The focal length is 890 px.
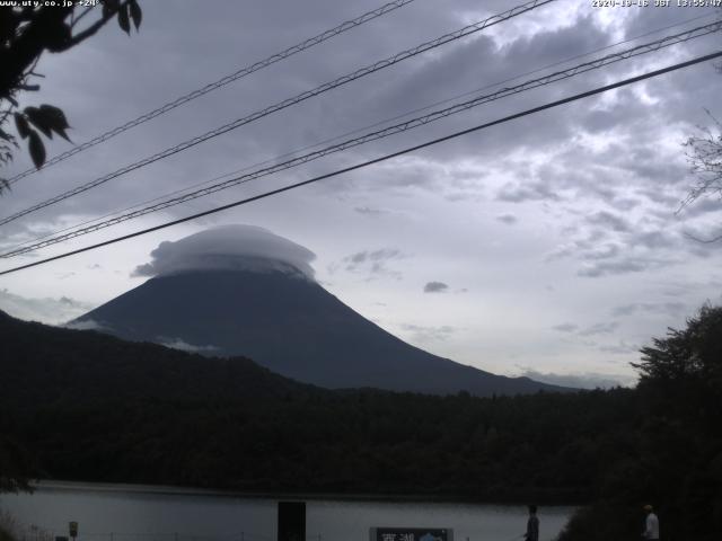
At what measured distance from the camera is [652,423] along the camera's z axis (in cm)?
2291

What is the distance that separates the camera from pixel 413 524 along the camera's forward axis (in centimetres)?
3653

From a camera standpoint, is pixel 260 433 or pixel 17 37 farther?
pixel 260 433

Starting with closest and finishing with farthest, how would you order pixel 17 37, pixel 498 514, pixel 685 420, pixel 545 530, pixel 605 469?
1. pixel 17 37
2. pixel 685 420
3. pixel 605 469
4. pixel 545 530
5. pixel 498 514

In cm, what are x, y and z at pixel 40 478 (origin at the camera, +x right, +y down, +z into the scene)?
(-949, 615, 2631)

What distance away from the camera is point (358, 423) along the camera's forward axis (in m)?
72.7

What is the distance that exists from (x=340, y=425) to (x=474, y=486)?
1400 centimetres

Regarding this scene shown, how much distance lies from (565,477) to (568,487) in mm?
1253

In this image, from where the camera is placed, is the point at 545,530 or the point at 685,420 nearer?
the point at 685,420

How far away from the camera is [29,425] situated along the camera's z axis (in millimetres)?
66938

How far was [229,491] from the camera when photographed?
220ft

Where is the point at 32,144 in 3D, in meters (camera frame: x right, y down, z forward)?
(-1.30, -0.50, 3.53)

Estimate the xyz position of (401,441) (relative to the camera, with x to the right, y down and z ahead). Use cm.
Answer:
(315, 1343, 6994)

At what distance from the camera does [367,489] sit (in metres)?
65.4

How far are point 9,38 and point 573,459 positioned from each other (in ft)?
194

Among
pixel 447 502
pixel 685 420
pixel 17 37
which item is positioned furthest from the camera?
pixel 447 502

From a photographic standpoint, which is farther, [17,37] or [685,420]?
[685,420]

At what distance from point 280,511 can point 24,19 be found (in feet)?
45.3

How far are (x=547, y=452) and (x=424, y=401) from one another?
1819 centimetres

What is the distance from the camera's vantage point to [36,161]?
11.7ft

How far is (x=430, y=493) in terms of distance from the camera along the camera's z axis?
6297cm

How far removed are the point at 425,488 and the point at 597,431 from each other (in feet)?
43.3

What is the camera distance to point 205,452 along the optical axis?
229 feet
